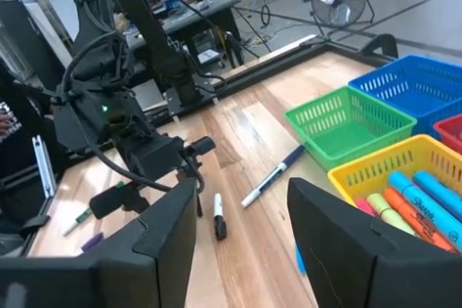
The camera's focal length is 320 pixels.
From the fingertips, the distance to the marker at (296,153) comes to 0.387 m.
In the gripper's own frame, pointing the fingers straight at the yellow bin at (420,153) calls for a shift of 0.213 m to the right and 0.082 m down.
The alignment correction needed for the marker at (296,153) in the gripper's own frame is 0.116 m to the right and 0.139 m down.
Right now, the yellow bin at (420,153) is 0.313 m from the gripper tips.
